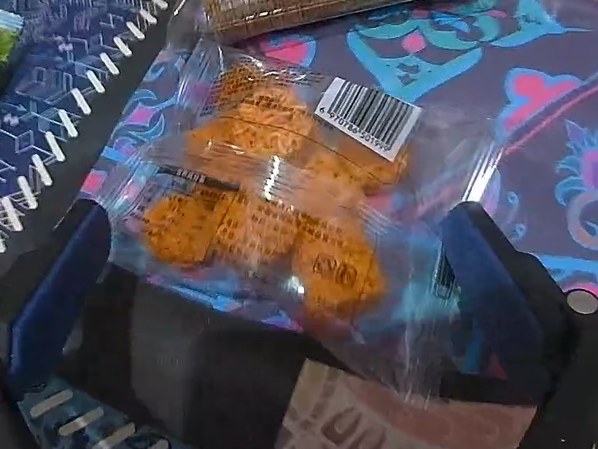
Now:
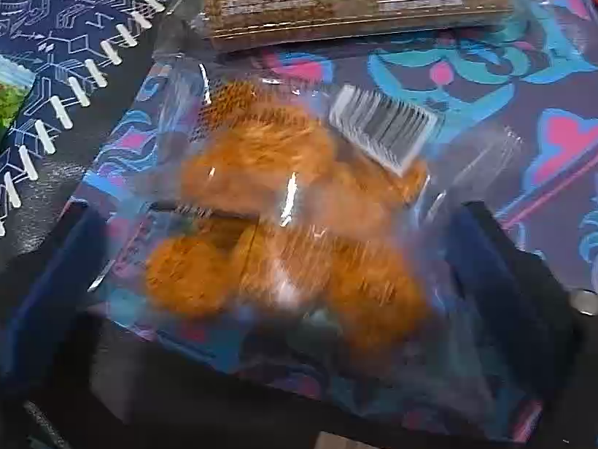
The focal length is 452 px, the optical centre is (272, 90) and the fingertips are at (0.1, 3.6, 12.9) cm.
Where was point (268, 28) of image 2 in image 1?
[262, 17]
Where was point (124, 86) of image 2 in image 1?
[133, 72]
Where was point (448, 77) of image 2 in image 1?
[419, 45]
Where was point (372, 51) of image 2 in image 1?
[351, 28]
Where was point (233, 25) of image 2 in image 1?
[232, 18]
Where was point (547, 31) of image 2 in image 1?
out of view
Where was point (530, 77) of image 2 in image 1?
[499, 41]
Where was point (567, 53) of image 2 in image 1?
[538, 18]
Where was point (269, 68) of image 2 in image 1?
[263, 53]
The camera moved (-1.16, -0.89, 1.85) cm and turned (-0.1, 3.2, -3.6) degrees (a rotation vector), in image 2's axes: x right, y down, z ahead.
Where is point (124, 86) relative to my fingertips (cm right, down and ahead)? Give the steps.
Same point in image 1: (133, 72)
Lens distortion: small
With the camera's turn undone = (133, 72) rotated by (0.1, -3.2, 3.6) degrees = (106, 61)
Disparity in y = 61 - 86 = -25 px
Pixels from centre = 61 - 90 = -29 px
Depth = (focal length * move down - pixels from centre * move ahead) / disparity = (452 * (-0.89) - (-29) * 1.85) / (-25) = (-402.28 - (-53.65)) / (-25) = -348.63 / (-25) = 13.9 cm
Right of the camera: about -4.7 cm
Down from the camera: about -0.1 cm
From the fingertips = (right, down, depth) - fingertips = (-4.7, -0.1, 13.9) - (0.1, 3.6, 12.9) = (-4.8, -3.7, 1.0) cm
Between the fingers? no
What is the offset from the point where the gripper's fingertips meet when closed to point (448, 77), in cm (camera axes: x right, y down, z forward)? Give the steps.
Same point in image 1: (419, 45)
Lens distortion: small
With the camera's turn undone = (419, 45) rotated by (0.1, -3.2, 3.6) degrees = (394, 53)
Disparity in x = 394 - 448 = -54 px
Pixels from centre = 394 - 272 = 122 px
Depth = (focal length * move right - pixels from centre * move ahead) / disparity = (452 * (-1.16) - 122 * 1.85) / (-54) = (-524.32 - 225.7) / (-54) = -750.02 / (-54) = 13.9 cm
Right of the camera: about 5.7 cm
Down from the camera: about -0.4 cm
From the fingertips = (right, down, depth) - fingertips = (5.7, -0.4, 13.9) - (0.1, 3.6, 12.9) = (5.6, -4.0, 1.0) cm
Between the fingers? no
